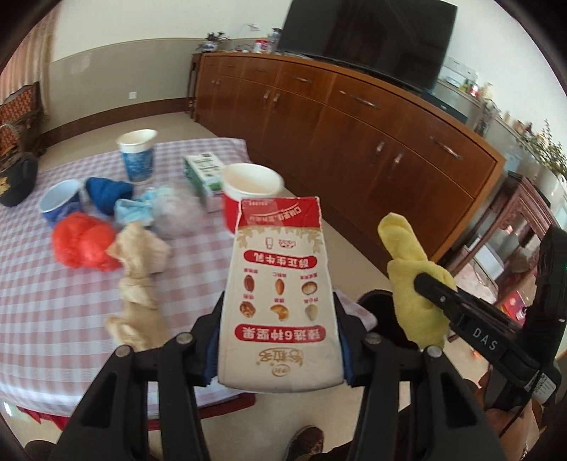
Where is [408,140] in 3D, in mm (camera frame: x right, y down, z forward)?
(490, -377, 633)

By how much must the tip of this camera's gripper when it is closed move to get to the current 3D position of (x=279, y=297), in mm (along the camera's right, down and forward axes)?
(1, -11, -40)

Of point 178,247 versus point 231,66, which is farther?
point 231,66

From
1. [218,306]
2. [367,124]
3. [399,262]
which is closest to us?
[218,306]

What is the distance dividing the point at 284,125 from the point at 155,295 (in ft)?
3.684

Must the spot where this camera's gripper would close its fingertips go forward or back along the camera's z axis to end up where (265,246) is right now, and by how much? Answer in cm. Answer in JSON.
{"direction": "back", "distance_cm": 2.3}

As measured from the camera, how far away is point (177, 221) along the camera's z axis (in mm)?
224

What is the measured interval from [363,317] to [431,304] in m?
0.111

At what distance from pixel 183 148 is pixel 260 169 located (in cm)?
28.7

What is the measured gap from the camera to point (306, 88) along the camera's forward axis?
865 millimetres

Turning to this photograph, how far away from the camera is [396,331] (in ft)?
1.825

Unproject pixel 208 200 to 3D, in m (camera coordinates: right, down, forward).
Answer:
(-0.088, -0.053, 0.267)

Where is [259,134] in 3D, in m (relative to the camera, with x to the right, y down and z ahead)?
(-0.112, -0.672, 1.240)

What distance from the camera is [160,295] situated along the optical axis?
0.187 m

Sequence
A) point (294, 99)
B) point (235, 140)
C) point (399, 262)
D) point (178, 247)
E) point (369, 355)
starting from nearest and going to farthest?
point (369, 355)
point (399, 262)
point (178, 247)
point (235, 140)
point (294, 99)

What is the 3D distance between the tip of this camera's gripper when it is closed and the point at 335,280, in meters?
0.772

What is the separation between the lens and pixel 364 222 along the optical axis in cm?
92.1

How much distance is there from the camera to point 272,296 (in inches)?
3.57

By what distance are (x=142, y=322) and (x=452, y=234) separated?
90.6 centimetres

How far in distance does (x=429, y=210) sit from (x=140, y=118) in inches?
108.45

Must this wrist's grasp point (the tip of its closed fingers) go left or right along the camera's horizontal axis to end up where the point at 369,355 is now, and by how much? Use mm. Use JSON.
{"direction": "right", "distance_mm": 34}

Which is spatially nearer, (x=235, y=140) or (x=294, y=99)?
(x=235, y=140)

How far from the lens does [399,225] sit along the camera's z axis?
0.567ft

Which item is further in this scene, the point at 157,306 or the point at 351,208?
the point at 351,208

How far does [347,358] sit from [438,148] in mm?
821

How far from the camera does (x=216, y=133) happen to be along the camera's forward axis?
1.626m

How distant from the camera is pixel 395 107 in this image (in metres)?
0.612
